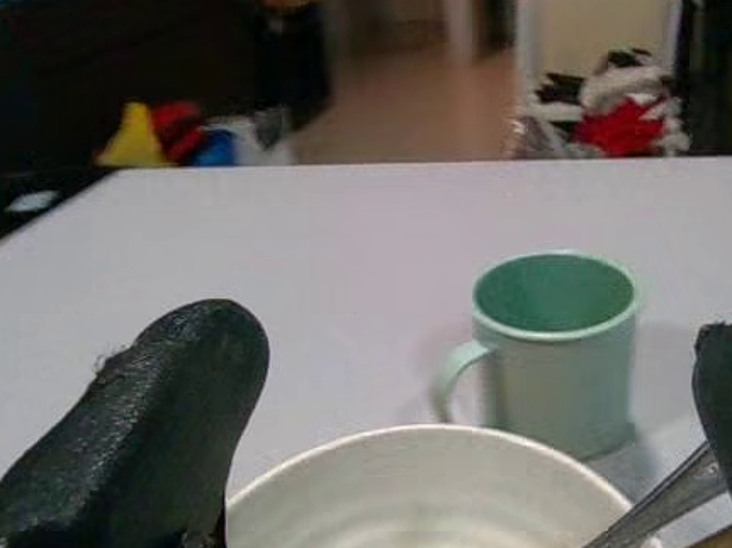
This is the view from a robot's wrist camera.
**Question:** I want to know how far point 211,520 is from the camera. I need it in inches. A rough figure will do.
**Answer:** Point 211,520 sits about 3 in away.

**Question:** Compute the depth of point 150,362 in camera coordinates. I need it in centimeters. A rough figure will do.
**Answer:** The depth is 8 cm.

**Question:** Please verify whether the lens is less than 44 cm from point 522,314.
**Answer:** Yes

